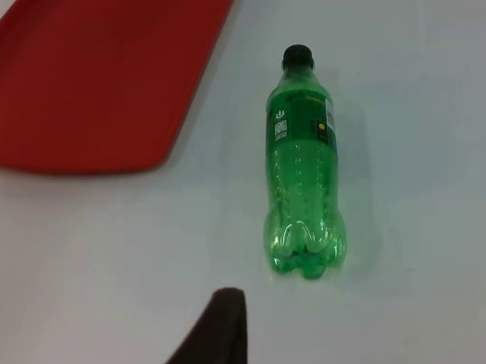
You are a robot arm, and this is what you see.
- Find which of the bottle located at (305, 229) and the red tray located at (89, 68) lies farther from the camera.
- The red tray
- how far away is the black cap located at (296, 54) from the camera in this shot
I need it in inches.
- 21.5in
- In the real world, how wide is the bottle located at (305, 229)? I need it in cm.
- 5.8cm
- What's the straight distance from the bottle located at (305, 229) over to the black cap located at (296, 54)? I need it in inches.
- 8.0in
